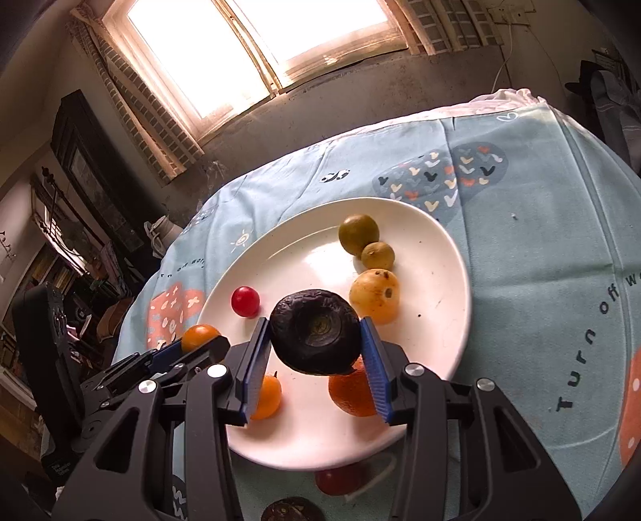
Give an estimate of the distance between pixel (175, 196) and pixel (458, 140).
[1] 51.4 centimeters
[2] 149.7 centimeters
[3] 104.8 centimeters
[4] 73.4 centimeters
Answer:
[2]
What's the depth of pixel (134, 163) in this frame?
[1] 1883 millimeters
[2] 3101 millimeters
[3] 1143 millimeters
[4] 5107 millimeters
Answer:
[3]
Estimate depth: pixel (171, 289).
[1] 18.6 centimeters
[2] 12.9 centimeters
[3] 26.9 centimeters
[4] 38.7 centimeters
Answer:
[4]
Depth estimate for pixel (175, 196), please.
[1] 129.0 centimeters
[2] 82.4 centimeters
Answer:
[1]
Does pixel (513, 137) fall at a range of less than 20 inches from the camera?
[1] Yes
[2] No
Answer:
[1]
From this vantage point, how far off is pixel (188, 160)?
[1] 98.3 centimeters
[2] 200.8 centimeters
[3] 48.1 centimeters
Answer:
[1]
